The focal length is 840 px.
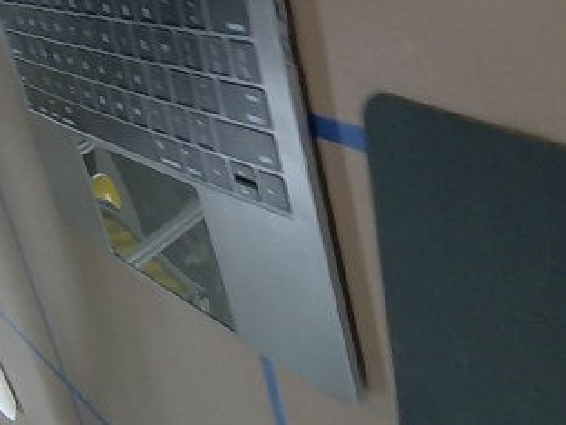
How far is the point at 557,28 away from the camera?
0.200 meters

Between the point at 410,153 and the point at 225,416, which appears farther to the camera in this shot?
the point at 225,416

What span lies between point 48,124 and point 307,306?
0.216 m

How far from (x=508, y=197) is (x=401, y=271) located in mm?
66

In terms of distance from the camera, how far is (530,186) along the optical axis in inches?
9.19

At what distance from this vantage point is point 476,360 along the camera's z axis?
29.3cm

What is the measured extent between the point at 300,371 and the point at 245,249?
0.064 metres

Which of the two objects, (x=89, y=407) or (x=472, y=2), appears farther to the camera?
(x=89, y=407)

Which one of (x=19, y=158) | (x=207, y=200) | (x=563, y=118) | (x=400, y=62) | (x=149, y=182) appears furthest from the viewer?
(x=19, y=158)

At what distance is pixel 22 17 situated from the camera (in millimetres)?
426

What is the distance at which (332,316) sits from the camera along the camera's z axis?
1.130 ft

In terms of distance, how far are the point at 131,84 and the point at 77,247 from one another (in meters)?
0.225

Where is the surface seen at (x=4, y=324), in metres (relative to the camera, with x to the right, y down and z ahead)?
(-0.280, 0.112, 0.837)

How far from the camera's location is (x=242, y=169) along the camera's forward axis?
13.18 inches

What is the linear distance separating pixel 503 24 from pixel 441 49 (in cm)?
2.3

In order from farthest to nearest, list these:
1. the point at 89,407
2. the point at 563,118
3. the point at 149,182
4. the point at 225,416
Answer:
the point at 89,407
the point at 225,416
the point at 149,182
the point at 563,118

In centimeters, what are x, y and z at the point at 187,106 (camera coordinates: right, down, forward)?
(-3.9, -4.4, 34.3)

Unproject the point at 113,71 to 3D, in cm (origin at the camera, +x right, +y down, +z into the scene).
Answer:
(-7.7, -6.4, 37.4)

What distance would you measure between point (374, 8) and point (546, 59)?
5.4 cm

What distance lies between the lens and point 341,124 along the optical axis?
281mm

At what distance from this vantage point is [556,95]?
8.30 inches

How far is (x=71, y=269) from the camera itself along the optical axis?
59.5 centimetres

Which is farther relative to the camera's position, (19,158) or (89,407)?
(89,407)
